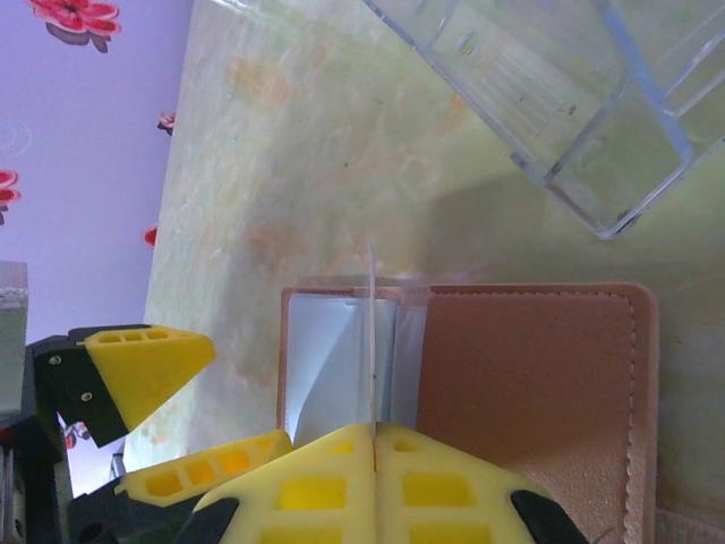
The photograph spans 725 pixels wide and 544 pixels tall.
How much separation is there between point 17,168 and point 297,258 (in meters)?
0.556

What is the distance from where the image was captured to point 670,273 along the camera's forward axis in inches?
3.35

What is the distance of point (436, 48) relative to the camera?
0.154 meters

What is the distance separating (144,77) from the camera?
0.649 m

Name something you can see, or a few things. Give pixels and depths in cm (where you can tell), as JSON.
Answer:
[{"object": "card holder", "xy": [532, 385], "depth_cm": 8.7}, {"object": "thin pale leaf", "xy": [372, 329]}, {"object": "clear hard-plastic compartmented box", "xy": [566, 125]}]

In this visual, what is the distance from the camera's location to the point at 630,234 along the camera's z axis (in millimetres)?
92

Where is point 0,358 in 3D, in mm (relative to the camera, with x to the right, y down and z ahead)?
(-106, 25, 127)

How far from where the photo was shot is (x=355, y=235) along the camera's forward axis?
18.1cm

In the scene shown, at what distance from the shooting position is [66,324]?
598 millimetres

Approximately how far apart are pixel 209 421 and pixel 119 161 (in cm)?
48.9

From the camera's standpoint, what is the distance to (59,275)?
59.3 centimetres

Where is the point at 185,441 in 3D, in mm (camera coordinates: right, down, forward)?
(-141, 132, 343)

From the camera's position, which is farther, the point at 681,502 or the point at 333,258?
the point at 333,258

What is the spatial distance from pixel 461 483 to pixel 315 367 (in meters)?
0.098

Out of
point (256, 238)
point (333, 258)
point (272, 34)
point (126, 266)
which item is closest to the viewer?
point (333, 258)

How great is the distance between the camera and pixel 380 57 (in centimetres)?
18.6

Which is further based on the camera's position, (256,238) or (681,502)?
(256,238)

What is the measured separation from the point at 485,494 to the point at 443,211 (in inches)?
3.67
